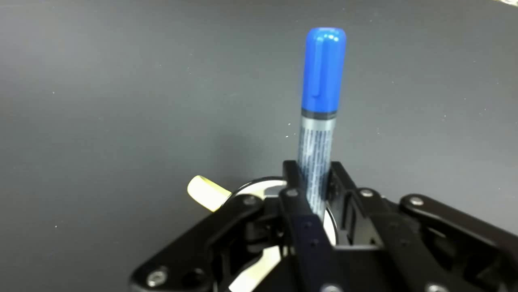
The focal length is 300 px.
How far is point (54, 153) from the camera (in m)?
0.28
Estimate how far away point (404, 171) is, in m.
0.31
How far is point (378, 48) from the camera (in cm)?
31.8
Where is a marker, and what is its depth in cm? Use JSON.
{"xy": [326, 37], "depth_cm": 12.7}
